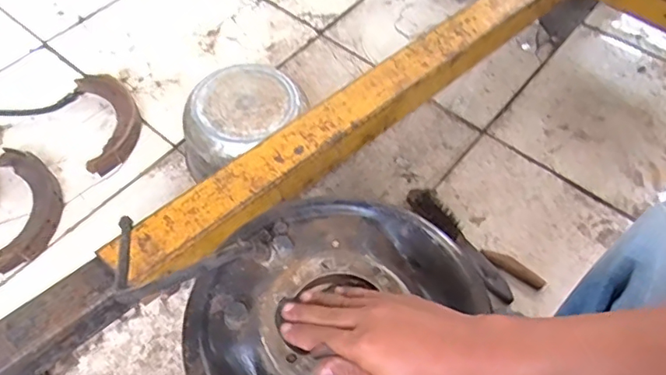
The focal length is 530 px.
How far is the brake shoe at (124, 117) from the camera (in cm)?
96.1
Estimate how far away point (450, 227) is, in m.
0.841
